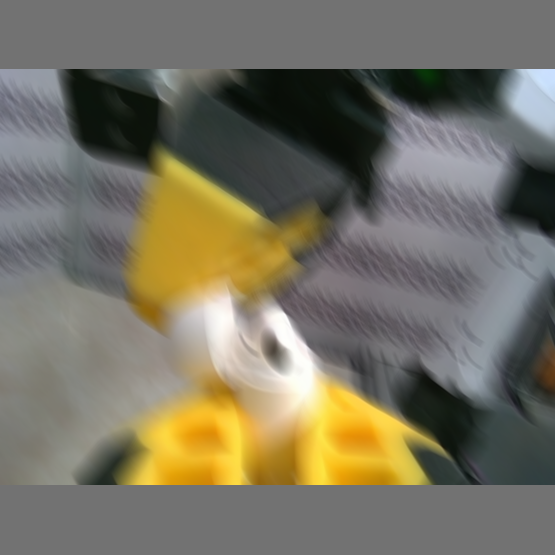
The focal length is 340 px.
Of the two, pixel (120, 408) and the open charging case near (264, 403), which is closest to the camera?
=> open charging case near (264, 403)
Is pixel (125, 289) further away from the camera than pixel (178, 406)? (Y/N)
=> Y.
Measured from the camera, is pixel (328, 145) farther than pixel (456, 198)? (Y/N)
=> N.
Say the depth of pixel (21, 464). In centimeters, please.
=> 35.0
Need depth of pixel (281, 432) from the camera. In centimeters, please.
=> 7.3
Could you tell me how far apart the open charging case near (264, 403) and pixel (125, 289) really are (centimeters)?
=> 85.3
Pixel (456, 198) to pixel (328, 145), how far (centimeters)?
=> 61.3
